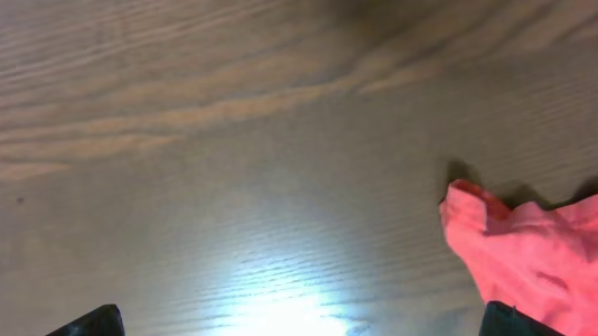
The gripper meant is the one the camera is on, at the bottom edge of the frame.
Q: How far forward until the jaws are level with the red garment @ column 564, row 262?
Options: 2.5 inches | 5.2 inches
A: 5.2 inches
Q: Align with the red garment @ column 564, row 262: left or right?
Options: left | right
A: right
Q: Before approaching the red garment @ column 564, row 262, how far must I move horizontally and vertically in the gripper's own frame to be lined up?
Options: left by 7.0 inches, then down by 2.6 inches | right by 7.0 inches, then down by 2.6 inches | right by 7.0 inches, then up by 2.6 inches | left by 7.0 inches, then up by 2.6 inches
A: right by 7.0 inches, then down by 2.6 inches
